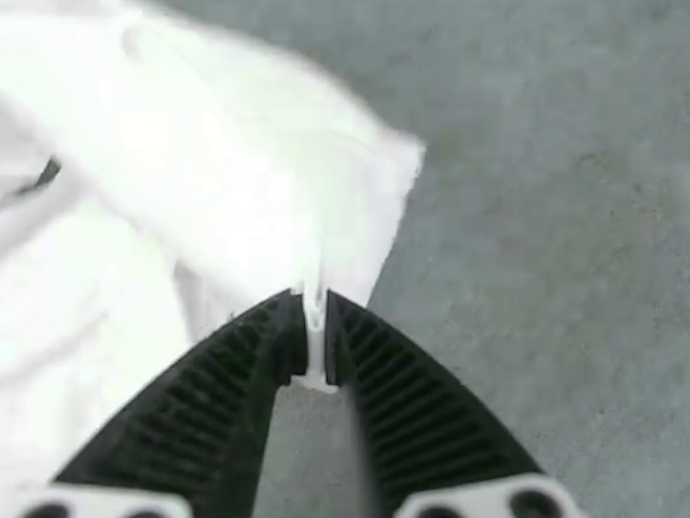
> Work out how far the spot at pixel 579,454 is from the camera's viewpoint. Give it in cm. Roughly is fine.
31cm
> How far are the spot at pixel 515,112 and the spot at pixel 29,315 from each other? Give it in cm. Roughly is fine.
22cm
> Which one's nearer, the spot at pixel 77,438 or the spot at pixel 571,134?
the spot at pixel 77,438
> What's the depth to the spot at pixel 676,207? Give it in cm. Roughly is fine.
30cm
